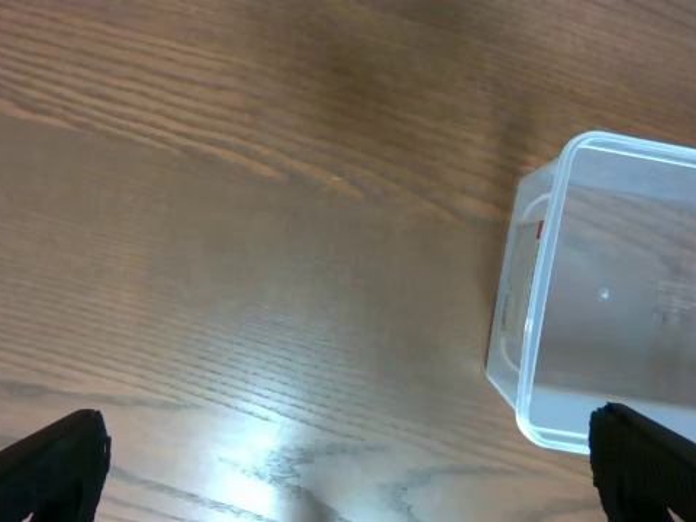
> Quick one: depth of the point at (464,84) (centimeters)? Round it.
36 cm.
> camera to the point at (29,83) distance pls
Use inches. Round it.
14 in.
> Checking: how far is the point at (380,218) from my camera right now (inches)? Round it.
14 in.
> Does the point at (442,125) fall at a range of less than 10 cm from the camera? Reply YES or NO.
NO.
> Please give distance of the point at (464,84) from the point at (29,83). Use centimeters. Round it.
32 cm.
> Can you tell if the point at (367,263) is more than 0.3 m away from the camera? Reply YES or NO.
YES.
